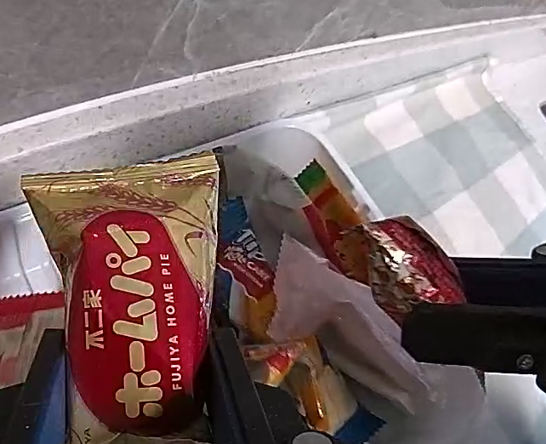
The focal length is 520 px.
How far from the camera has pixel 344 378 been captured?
0.24 meters

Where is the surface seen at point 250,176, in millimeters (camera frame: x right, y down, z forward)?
(-11, -22, 249)

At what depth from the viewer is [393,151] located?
1.217 ft

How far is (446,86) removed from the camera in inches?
17.51

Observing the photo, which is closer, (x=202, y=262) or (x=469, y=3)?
(x=202, y=262)

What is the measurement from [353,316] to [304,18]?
0.15 metres

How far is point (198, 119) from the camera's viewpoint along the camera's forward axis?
25.4 cm

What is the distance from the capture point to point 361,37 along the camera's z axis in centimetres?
32.5

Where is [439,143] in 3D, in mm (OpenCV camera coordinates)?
(135, -60, 401)

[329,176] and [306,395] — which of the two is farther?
[329,176]

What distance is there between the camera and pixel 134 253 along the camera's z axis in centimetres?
11.0

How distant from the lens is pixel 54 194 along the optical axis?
0.385ft

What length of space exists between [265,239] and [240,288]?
36 millimetres

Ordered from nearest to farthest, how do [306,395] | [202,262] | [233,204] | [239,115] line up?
[202,262]
[306,395]
[233,204]
[239,115]

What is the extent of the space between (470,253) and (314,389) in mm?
189

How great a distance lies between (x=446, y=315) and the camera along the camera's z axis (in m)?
0.14

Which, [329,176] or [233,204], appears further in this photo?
[329,176]

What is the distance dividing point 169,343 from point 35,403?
0.03 meters

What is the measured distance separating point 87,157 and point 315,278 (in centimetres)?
11.2

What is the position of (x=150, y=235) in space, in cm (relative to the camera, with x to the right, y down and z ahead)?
(-2.7, 0.3, 11.3)

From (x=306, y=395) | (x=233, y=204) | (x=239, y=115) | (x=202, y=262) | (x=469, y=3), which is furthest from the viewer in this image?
(x=469, y=3)

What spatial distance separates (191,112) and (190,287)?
0.15 meters

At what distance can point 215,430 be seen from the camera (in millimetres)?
102
